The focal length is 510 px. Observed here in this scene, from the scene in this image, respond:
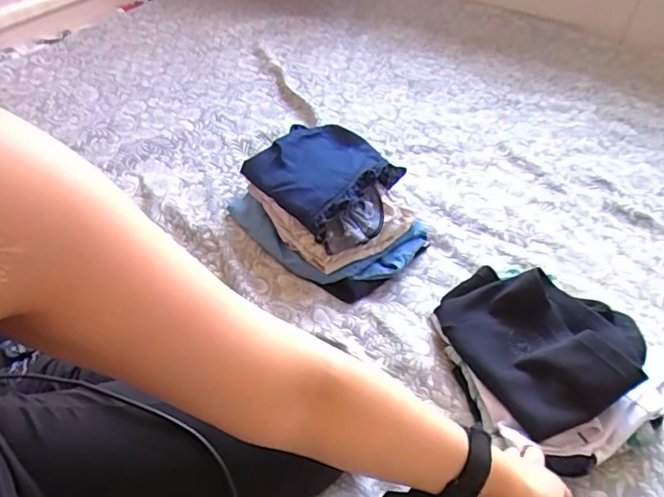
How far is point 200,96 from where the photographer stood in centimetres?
107.9

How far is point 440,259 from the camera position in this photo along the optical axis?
78.7cm

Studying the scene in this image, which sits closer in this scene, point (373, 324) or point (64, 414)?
point (64, 414)

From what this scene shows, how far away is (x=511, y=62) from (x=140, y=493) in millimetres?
1176

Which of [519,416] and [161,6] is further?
[161,6]

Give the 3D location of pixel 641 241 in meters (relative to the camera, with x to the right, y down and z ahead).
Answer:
(0.494, -0.012, 0.809)

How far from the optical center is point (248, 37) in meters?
1.250

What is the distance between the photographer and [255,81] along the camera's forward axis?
1.129 meters

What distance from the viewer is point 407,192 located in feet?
2.903

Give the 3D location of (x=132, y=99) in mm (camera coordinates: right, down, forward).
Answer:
(-411, -307, 1045)

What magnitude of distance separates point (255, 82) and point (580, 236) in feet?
2.406

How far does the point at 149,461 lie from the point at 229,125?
2.340 ft

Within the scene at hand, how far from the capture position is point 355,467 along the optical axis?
38.0cm

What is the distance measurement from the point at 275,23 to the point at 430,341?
3.352 feet

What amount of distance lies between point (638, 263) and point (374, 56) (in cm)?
75.4

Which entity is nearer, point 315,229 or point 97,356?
point 97,356

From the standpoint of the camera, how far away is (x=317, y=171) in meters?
0.757

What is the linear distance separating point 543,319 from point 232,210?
0.496 metres

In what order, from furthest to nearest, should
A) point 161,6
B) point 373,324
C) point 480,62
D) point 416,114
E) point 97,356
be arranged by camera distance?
point 161,6
point 480,62
point 416,114
point 373,324
point 97,356

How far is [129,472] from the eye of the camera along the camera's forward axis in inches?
17.60

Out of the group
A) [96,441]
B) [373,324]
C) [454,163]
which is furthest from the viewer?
[454,163]

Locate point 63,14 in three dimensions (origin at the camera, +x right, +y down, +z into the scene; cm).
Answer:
(-63.5, -55.3, 119.8)

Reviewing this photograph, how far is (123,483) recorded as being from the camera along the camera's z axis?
0.444 meters
